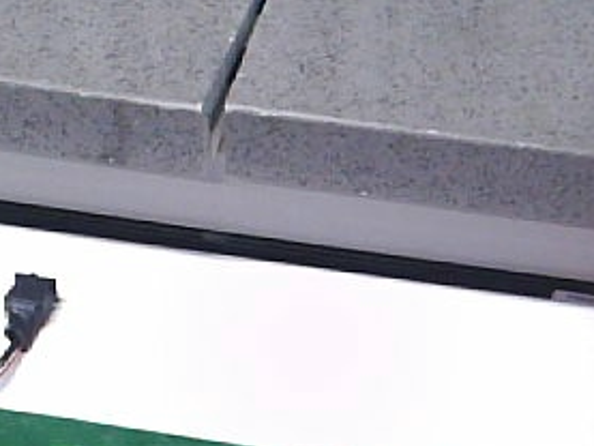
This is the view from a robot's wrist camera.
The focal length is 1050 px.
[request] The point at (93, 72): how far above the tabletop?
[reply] Its height is 3.7 in.
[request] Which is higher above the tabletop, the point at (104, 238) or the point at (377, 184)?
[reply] The point at (377, 184) is higher.
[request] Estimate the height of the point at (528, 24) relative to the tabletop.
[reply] Its height is 3.6 in.
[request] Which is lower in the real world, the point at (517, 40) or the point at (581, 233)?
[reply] It's the point at (581, 233).
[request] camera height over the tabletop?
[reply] It's 14.7 in up.
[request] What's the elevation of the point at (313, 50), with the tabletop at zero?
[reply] Its height is 3.7 in.
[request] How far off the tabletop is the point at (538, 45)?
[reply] Its height is 3.6 in.
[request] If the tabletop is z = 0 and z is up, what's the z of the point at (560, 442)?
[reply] It's 0.0 in up.
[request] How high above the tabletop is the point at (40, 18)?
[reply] It's 3.7 in up.
